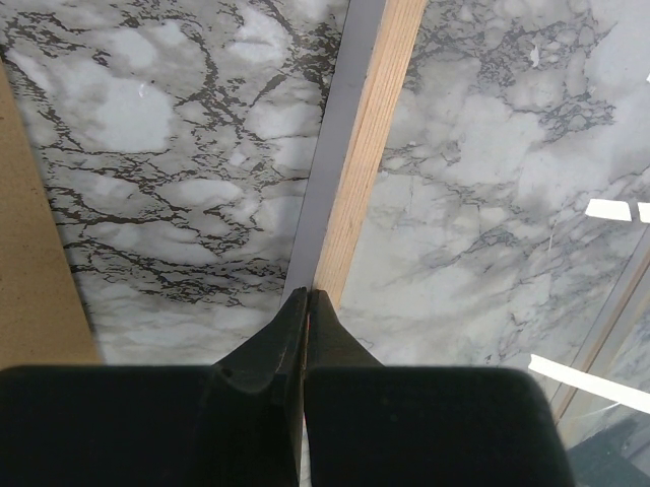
**I'd like the distance from the camera to the spot at pixel (x=390, y=273). Give it in centimeters. A rough figure will do. Digits only.**
20

**I'm trying to tell which is farther from the camera, the spot at pixel (x=102, y=73) or the spot at pixel (x=329, y=182).**
spot at pixel (x=329, y=182)

**Is the spot at pixel (x=383, y=347) more distant from the camera than 10 centimetres? (Y/N)**
Y.

**The spot at pixel (x=221, y=227) is how far from the camera? Give it in centimeters. A rough figure will do. Digits only.**
14

**What depth would a depth sensor at the camera report for the spot at pixel (x=353, y=341)? Give it in centimeters. A rough figure will do. Digits only.**
9

**What depth does the camera see the spot at pixel (x=51, y=27) at? Give it in centimeters. A rough figure will do. Digits only.**
10

**How far are the spot at pixel (x=383, y=347) and the spot at pixel (x=390, y=273) from each other? Give it in centimeters. A rough figure will do. Digits only.**
5

